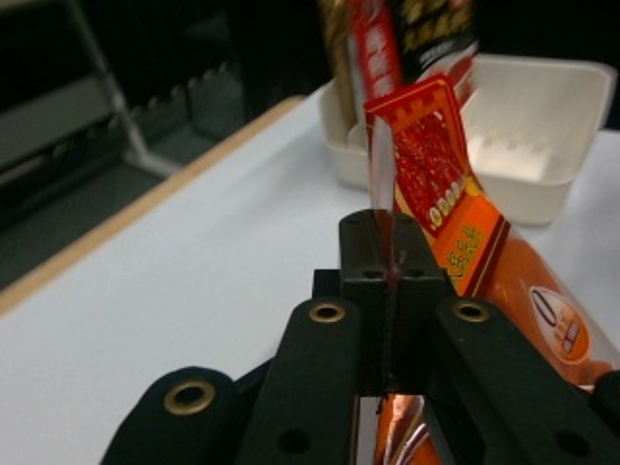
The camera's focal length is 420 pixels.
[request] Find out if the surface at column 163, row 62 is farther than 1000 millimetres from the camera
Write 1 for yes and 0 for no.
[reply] 1
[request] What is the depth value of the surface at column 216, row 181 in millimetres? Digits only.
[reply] 480
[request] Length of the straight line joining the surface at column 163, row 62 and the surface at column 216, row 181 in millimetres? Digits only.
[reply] 2164
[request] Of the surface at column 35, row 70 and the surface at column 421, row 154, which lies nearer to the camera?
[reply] surface at column 421, row 154
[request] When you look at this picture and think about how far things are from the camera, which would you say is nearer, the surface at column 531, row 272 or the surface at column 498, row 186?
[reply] surface at column 531, row 272
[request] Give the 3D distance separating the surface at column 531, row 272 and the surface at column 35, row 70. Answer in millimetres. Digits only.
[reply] 1996
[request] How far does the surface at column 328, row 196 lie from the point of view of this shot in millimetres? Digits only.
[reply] 425
